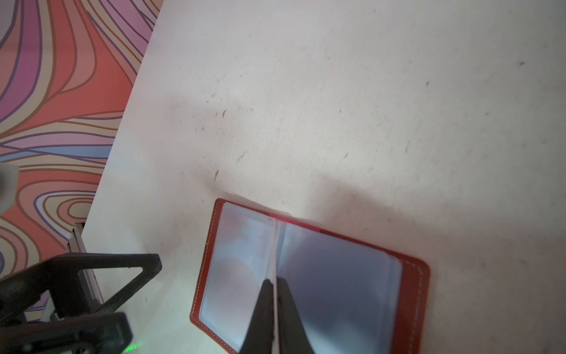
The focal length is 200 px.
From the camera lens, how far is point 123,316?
0.314ft

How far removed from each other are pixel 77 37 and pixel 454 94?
0.552 metres

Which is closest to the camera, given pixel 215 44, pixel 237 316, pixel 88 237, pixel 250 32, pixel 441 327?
pixel 441 327

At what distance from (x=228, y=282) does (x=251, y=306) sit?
0.027 meters

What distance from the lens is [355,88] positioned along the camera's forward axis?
13.9cm

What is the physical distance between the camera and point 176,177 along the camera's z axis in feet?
0.805

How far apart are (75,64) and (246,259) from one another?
476 millimetres

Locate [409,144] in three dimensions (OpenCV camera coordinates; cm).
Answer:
(8.0, -1.7, 11.5)

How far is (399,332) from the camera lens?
0.100m

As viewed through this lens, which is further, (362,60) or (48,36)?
(48,36)

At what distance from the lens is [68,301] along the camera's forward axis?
0.525ft

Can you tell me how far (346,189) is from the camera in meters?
0.130

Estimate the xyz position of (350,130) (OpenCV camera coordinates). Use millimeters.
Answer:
(54, -29, 135)

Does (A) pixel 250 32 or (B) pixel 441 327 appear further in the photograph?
(A) pixel 250 32

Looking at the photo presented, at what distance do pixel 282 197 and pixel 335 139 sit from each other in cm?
5.7

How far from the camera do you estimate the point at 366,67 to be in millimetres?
138

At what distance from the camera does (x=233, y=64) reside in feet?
0.740

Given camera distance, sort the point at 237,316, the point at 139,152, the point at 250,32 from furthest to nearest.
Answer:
the point at 139,152 → the point at 250,32 → the point at 237,316

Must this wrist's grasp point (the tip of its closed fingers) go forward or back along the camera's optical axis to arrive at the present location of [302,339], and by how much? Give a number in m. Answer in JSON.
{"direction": "back", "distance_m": 0.034}

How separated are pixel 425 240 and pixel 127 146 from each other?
1.406ft

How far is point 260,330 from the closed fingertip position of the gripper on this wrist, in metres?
0.031

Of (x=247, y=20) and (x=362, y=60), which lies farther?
(x=247, y=20)

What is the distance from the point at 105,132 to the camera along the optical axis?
42.6 cm

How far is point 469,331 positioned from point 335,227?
7.1cm

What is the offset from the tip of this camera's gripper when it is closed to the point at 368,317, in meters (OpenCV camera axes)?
(0.054, 0.022, 0.013)

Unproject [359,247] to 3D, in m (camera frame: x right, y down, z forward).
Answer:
(0.052, 0.039, 0.117)

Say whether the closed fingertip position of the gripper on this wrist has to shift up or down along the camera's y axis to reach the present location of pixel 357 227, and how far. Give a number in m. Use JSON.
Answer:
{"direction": "up", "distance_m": 0.021}
